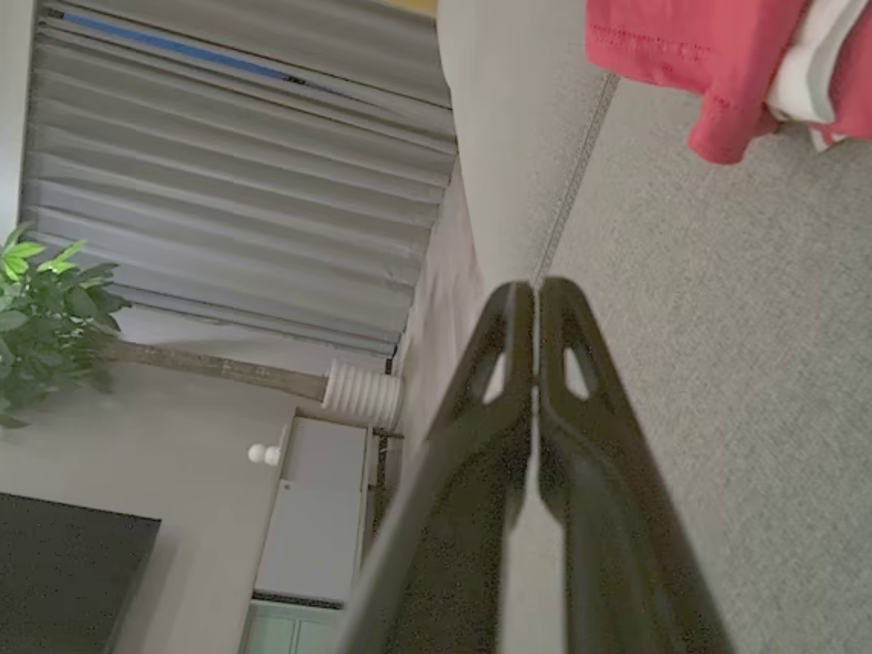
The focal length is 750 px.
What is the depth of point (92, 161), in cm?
370.4
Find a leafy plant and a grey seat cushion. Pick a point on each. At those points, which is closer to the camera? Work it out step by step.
Leafy plant: at (34, 330), depth ≈ 309.6 cm
Grey seat cushion: at (530, 89), depth ≈ 68.5 cm
Depths: 68.5 < 309.6
Closer: grey seat cushion
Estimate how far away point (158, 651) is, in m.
2.424
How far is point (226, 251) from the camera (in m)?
3.983
